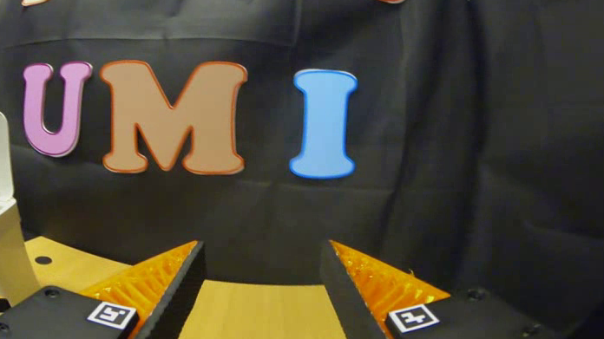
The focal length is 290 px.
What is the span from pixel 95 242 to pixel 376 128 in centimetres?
79.3

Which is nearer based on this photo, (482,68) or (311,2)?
(311,2)

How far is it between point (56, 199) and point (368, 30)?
973mm

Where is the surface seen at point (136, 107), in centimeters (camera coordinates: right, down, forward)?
(-36.5, -15.1, 54.5)

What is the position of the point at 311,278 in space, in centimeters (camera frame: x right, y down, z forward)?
(3.1, 31.1, 67.1)

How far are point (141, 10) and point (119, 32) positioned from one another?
89 mm

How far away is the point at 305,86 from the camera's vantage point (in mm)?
612

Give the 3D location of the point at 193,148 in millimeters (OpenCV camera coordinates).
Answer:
(-231, -49, 583)

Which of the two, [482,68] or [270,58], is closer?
[270,58]

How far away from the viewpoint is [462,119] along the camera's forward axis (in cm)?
68.9

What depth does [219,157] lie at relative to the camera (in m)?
0.595

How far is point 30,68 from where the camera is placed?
0.479 m

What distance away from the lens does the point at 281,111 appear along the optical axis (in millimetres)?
610

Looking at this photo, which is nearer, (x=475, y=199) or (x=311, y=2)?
(x=311, y=2)

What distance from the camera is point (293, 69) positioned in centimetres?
60.6

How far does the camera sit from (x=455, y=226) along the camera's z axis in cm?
71.5

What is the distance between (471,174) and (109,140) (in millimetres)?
951

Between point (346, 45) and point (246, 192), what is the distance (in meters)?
0.455

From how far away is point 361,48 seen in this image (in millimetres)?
630

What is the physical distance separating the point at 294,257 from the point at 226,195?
0.767 ft

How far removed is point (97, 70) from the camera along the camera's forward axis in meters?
0.532
